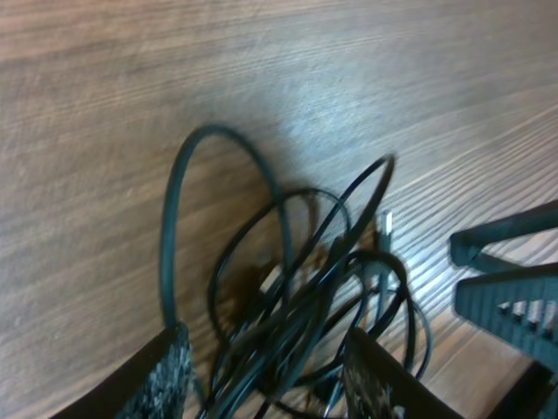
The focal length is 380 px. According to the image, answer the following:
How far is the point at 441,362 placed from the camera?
287 millimetres

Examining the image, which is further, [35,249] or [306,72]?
[306,72]

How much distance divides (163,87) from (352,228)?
120 millimetres

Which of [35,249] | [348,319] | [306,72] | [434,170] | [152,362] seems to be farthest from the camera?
[434,170]

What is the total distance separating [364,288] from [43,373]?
0.563ft

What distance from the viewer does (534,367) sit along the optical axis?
0.363 m

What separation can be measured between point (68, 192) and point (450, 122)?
24.7cm

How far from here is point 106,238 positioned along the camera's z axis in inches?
6.09

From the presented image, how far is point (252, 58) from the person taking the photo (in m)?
0.185

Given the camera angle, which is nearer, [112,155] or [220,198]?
[112,155]

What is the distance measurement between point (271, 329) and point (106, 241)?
0.277 ft

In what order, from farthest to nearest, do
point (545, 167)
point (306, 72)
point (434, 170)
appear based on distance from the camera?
1. point (545, 167)
2. point (434, 170)
3. point (306, 72)

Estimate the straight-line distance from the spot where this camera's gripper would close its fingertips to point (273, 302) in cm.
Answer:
10.1

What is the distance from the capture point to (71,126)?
0.145 meters

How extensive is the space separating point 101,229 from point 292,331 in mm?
95

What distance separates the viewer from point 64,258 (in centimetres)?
14.7

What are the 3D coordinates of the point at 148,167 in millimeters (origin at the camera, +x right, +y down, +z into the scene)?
(-57, -18, 162)

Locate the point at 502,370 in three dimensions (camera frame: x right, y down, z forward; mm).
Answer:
(200, 144, 338)

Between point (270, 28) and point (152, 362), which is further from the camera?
point (270, 28)

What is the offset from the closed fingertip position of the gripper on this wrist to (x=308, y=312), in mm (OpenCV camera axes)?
(17, 15, 83)

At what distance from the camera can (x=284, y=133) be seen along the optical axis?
0.198 m

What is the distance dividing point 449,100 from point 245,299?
0.657 ft

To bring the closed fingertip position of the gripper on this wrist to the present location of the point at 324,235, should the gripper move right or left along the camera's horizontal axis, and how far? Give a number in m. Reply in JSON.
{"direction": "right", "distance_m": 0.029}

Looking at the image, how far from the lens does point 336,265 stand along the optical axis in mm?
191

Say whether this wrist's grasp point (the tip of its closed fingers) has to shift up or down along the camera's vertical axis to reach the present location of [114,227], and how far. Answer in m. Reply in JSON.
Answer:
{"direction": "up", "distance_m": 0.026}

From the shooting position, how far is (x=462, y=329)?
0.299m

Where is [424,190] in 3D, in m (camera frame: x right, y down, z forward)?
(0.101, -0.013, 0.262)
